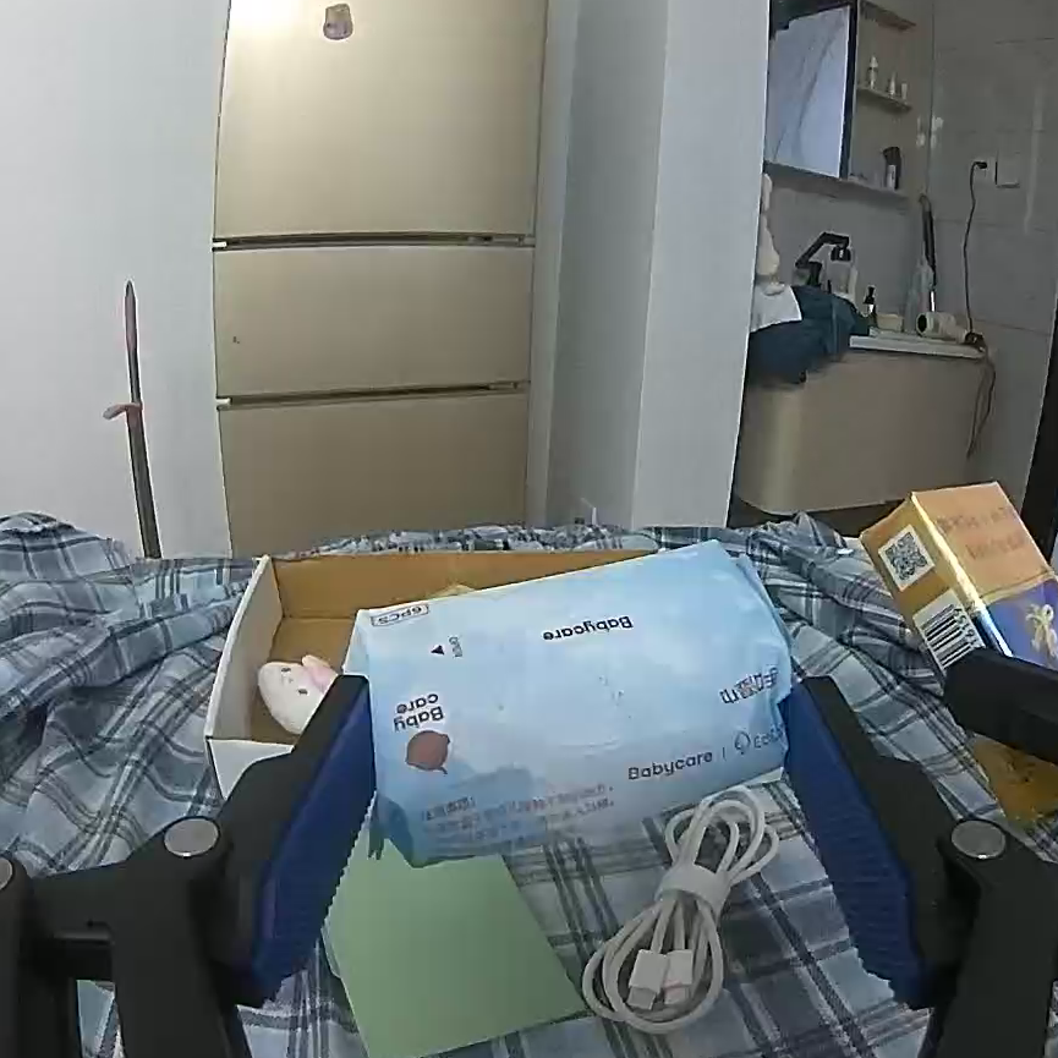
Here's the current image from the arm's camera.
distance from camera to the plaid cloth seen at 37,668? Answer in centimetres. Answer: 29 centimetres
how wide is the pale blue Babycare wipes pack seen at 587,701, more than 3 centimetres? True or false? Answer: true
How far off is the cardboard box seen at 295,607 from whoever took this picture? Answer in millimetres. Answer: 416 millimetres
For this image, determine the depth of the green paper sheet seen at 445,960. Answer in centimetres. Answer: 20 centimetres
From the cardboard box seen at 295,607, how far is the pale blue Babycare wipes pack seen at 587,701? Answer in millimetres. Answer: 352 millimetres
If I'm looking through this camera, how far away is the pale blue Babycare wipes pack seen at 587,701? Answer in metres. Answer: 0.11 metres
